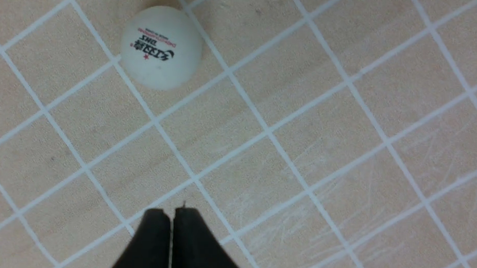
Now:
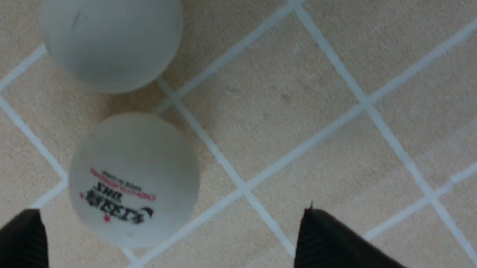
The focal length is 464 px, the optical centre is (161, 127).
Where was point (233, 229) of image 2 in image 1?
[220, 99]
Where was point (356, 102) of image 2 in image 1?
[301, 17]
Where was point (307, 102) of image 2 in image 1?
[271, 15]
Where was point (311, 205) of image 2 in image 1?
[271, 84]
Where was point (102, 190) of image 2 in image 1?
[145, 39]
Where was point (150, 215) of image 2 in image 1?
[172, 56]
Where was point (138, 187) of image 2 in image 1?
[166, 38]
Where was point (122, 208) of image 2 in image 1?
[156, 49]
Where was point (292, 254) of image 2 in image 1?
[257, 117]
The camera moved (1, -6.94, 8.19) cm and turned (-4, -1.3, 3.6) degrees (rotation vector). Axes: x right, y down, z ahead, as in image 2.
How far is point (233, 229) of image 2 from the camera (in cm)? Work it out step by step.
In image 1: (220, 99)
Lens distortion: small
Without the rotation = (220, 99) rotated by (4, 1.3, -3.6) degrees = (228, 62)
Disparity in y = 62 - 229 = -167 px
Pixels from centre = 62 - 127 = -65 px
Depth = (focal length × move down - pixels from centre × move ahead) / disparity = (464 × (-6.94) - (-65) × 8.19) / (-167) = (-3220.16 - (-532.35)) / (-167) = -2687.81 / (-167) = 16.1 cm
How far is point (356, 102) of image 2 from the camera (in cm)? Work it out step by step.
In image 1: (301, 17)
Lens distortion: small
Without the rotation = (301, 17) rotated by (4, 1.3, -3.6) degrees = (307, -28)
Disparity in y = -28 - 102 = -130 px
Pixels from centre = -28 - 127 = -155 px
Depth = (focal length × move down - pixels from centre × move ahead) / disparity = (464 × (-6.94) - (-155) × 8.19) / (-130) = (-3220.16 - (-1269.45)) / (-130) = -1950.71 / (-130) = 15.0 cm
